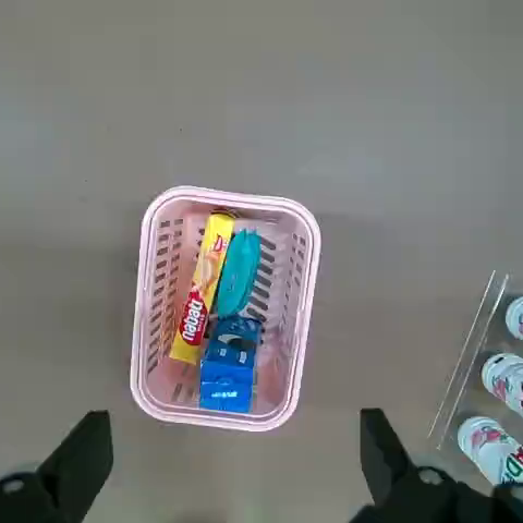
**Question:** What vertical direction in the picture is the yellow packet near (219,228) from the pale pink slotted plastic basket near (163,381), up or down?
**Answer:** up

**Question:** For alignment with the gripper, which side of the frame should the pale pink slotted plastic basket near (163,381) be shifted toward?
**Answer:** right

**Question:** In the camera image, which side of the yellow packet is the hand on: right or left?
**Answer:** right

